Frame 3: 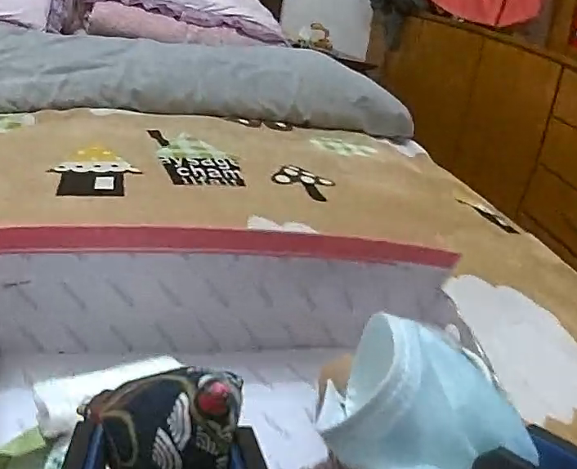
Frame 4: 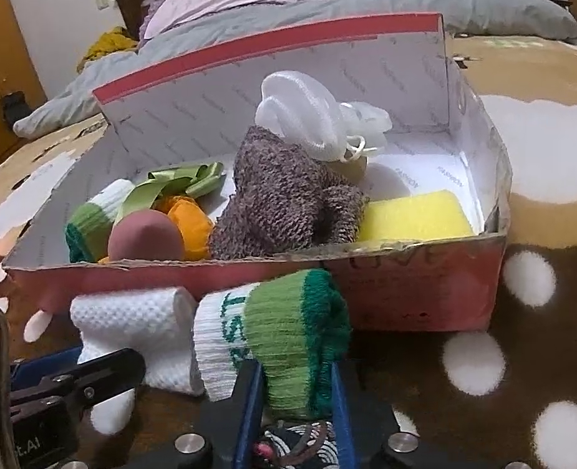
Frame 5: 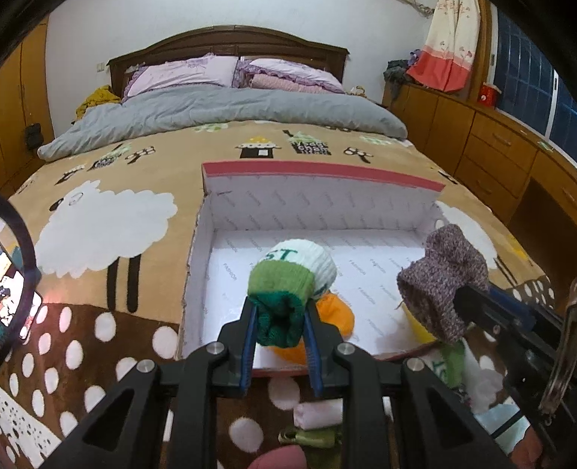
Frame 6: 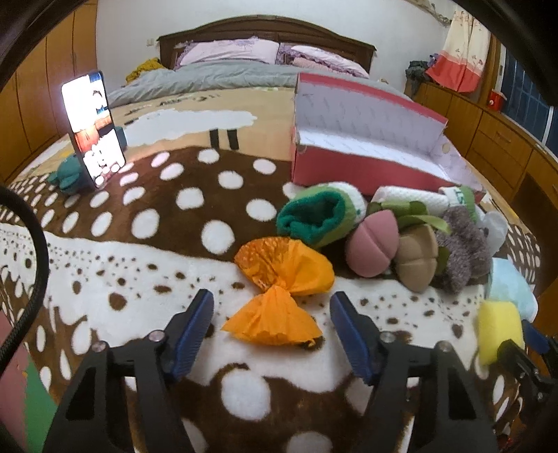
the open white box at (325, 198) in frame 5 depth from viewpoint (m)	0.24
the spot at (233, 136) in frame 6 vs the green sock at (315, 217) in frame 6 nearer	green sock at (315, 217) in frame 6
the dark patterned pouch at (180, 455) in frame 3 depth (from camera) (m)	0.09
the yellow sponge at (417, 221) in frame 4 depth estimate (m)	0.16
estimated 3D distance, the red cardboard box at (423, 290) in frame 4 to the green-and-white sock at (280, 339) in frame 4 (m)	0.05
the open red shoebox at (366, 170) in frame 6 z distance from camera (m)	0.19
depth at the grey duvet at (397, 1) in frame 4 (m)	0.76
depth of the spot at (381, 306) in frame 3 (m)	0.31
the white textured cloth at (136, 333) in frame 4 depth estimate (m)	0.15
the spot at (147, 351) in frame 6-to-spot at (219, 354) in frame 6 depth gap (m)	0.04
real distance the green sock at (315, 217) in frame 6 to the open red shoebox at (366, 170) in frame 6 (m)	0.10
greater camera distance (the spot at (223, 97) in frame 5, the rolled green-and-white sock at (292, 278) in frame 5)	spot at (223, 97) in frame 5
